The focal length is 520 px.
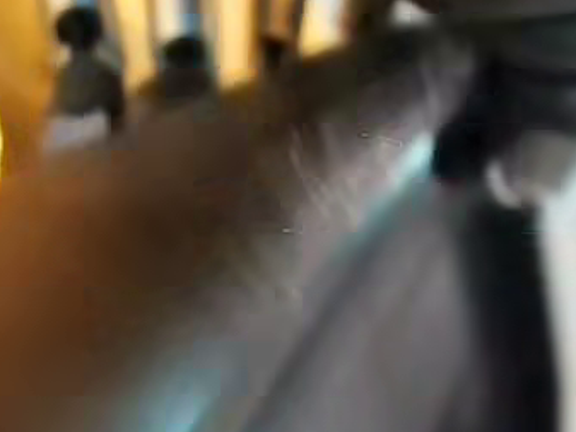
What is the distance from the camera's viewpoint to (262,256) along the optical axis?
0.07 metres

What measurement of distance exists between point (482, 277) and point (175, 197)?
84 millimetres

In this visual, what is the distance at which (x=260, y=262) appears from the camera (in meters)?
0.07

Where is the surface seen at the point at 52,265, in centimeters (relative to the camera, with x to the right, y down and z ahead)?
(-2.2, 0.5, 4.6)

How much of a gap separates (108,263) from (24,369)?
0.01 metres

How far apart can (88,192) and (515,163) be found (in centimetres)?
9.2

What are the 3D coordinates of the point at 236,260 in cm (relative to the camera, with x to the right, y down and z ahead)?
(-0.6, 0.5, 6.2)

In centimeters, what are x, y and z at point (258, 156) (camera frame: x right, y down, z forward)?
(-0.4, -0.8, 6.8)

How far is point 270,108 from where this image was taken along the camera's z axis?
0.07 metres

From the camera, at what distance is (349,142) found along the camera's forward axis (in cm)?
7.7

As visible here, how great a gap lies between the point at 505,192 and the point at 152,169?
0.09 meters

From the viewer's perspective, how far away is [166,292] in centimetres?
5.2

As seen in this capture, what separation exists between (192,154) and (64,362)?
0.03 meters

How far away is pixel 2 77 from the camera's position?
104 millimetres

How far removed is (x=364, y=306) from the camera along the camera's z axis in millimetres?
106

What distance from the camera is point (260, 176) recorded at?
6.8 cm

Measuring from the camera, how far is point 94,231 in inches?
2.02
